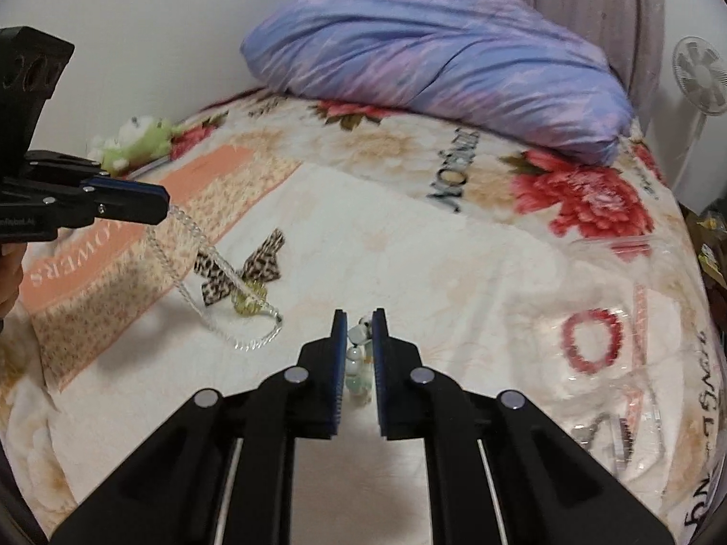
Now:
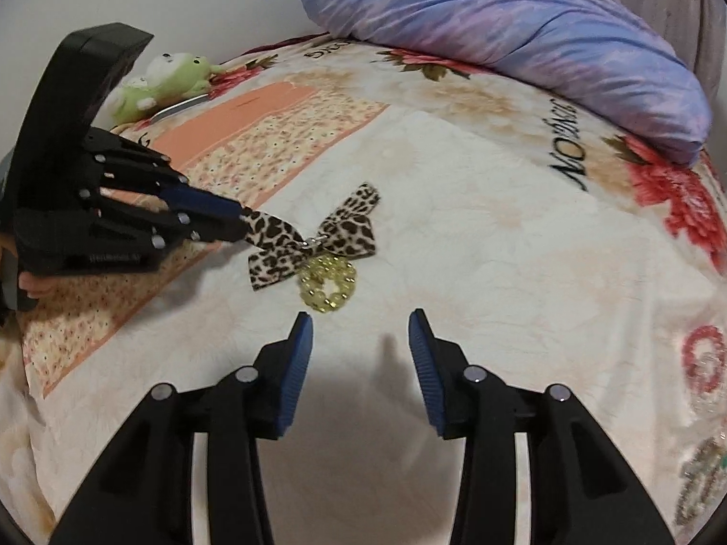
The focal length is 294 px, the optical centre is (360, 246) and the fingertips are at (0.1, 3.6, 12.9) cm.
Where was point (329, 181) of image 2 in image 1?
[254, 229]
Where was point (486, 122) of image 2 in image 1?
[383, 165]
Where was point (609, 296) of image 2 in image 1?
[461, 293]
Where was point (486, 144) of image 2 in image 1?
[372, 186]
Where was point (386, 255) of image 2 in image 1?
[287, 280]
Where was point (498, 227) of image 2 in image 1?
[371, 252]
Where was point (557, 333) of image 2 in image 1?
[407, 324]
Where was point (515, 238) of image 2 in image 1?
[381, 258]
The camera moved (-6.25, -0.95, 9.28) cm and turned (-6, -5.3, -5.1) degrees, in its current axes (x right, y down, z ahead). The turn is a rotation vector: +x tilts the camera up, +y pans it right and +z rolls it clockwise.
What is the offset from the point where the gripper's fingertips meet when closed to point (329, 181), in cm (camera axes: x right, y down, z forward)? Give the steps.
In image 1: (254, 229)
Lens distortion: too large to triangulate
Estimated depth ≈ 23.0 cm
Right of the camera = (x - centre x) × depth / focal length = (329 - 360) × 23.0 / 294 = -2.4 cm
Down from the camera = (y - centre y) × depth / focal length = (181 - 246) × 23.0 / 294 = -5.1 cm
Offset = (right, down, depth) - fingertips = (-2.4, -5.1, 23.0) - (0.1, 3.6, 12.9) = (-2.5, -8.7, 10.1) cm
If I closed now, would that point be between the fingertips? no
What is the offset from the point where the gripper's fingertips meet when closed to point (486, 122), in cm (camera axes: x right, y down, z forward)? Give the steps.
In image 1: (383, 165)
Lens distortion: too large to triangulate
Estimated depth ≈ 28.1 cm
Right of the camera ≈ 13.8 cm
Down from the camera ≈ -13.6 cm
Offset = (right, down, depth) - fingertips = (13.8, -13.6, 28.1) - (0.1, 3.6, 12.9) = (13.7, -17.2, 15.2) cm
If I closed now, would that point be between the fingertips? no
